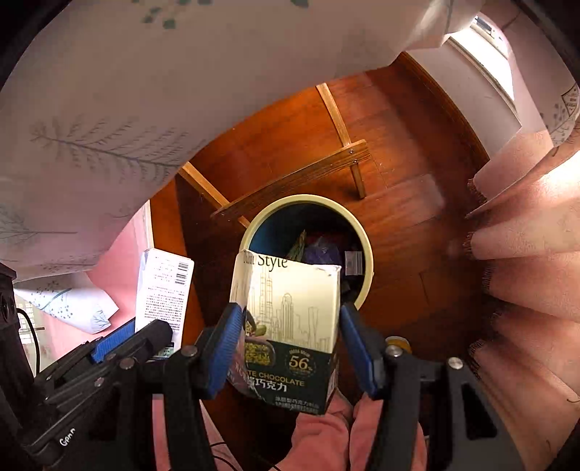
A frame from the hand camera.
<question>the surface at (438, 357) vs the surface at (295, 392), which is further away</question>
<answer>surface at (438, 357)</answer>
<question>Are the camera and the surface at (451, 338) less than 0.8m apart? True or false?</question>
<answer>true</answer>
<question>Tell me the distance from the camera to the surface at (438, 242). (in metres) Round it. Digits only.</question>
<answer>0.49</answer>
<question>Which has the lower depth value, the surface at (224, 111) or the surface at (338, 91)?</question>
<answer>surface at (224, 111)</answer>
